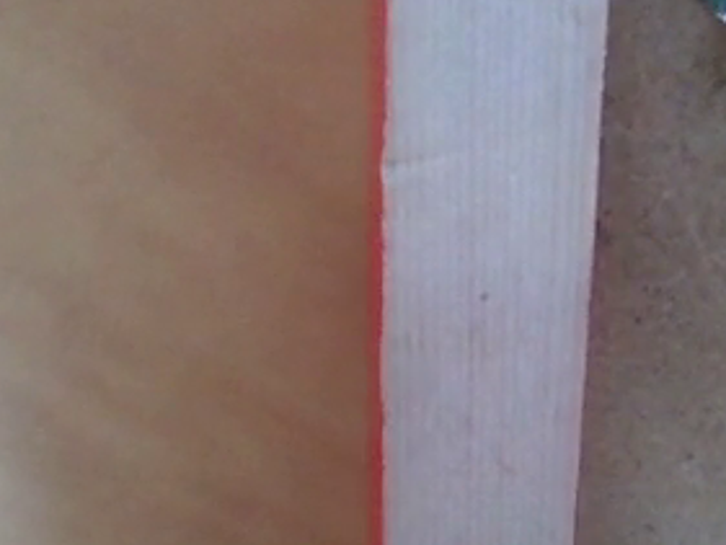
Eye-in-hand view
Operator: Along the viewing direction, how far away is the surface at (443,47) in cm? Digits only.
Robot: 7.3
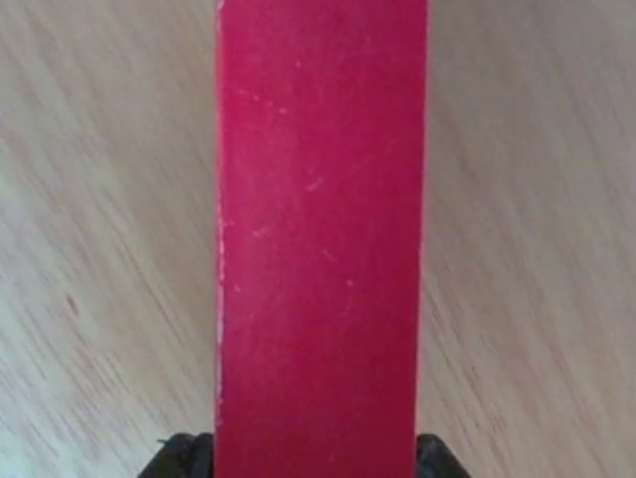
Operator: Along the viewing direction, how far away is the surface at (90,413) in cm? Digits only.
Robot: 13.6
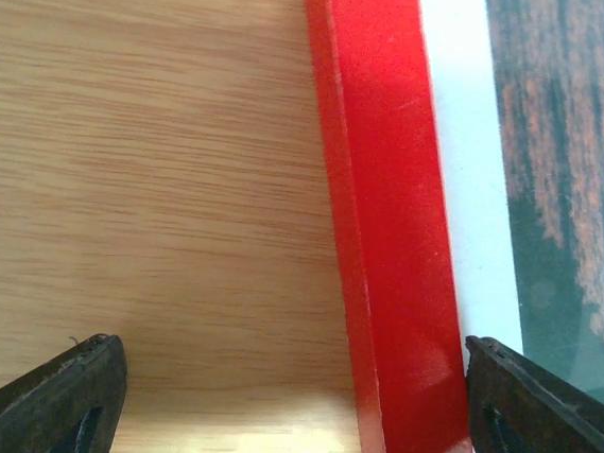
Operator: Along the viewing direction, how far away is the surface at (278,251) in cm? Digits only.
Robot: 10.6
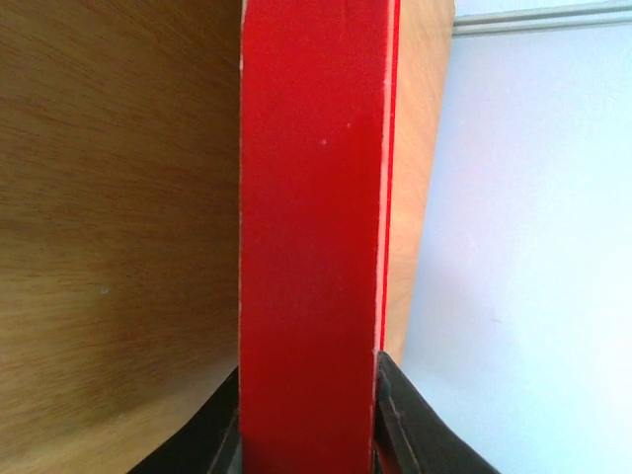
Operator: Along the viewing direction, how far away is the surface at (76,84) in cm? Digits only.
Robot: 13.5
